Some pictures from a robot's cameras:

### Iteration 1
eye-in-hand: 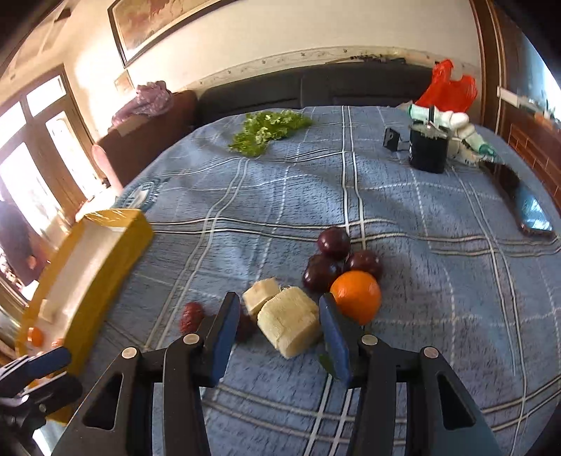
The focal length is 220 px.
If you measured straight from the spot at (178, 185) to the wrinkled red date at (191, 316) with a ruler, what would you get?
0.256m

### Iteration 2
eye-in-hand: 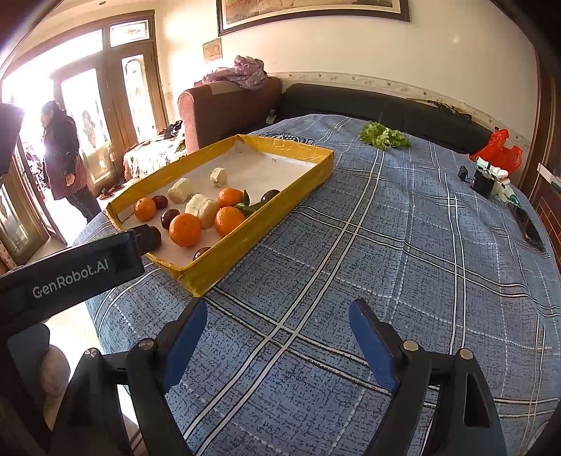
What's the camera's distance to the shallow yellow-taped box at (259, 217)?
0.214m
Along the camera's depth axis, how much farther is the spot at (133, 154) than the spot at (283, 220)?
1.608m
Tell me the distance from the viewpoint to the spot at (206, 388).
0.119m
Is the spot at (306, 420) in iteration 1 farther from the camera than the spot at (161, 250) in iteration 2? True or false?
false
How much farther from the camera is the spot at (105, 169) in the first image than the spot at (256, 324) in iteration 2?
0.833m
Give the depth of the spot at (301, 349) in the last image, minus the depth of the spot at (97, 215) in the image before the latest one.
-0.137m
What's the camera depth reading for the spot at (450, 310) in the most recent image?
0.156m
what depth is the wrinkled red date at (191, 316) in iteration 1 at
0.148m
